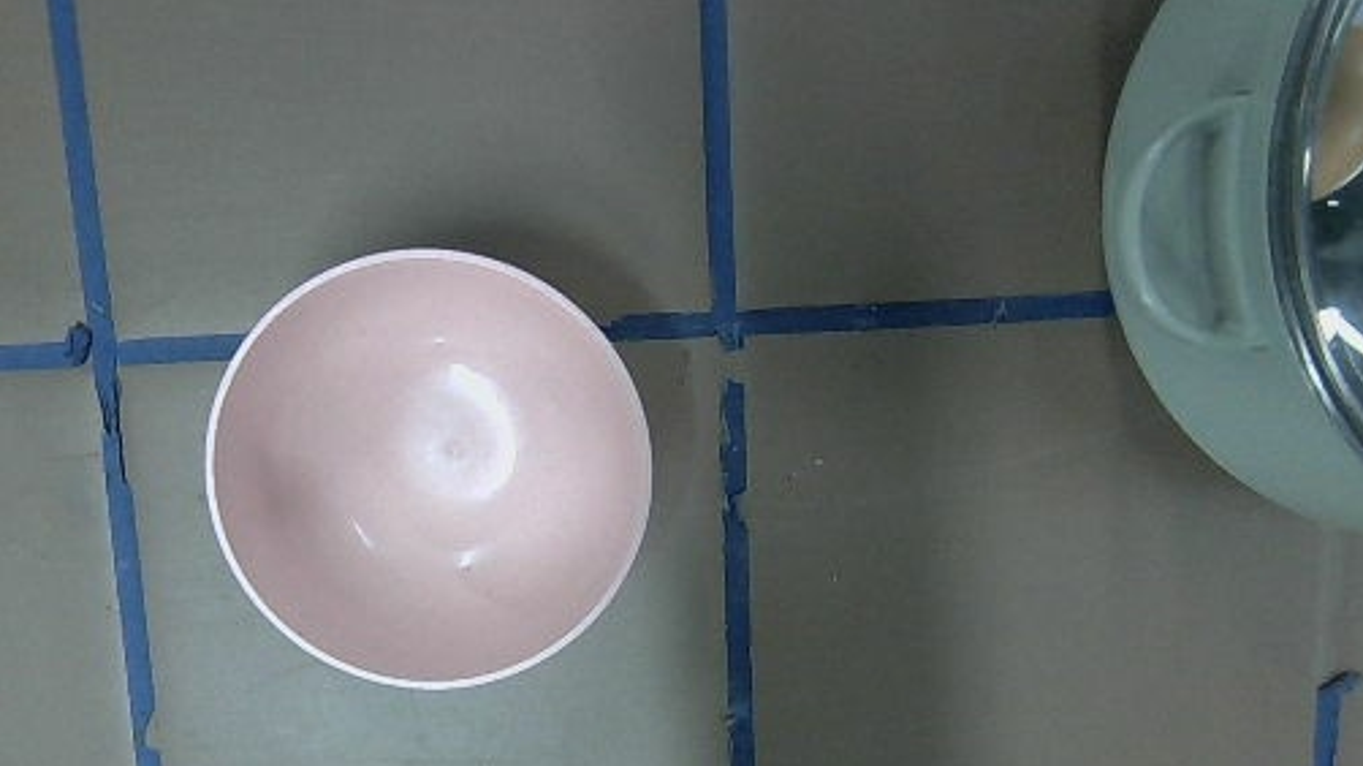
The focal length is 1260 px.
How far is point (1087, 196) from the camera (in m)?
0.47
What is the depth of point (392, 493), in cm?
48.1
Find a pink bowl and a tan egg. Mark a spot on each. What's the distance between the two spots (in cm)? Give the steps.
Pink bowl: pixel (433, 460), depth ≈ 48.1 cm
Tan egg: pixel (1361, 85), depth ≈ 39.5 cm
Offset across the image ≈ 32.7 cm
Depth offset = 48.1 - 39.5 = 8.6 cm
Straight-line distance = sqrt(offset across the image^2 + depth offset^2) = sqrt(32.7^2 + 8.6^2) = 33.8 cm
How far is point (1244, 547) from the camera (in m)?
0.50
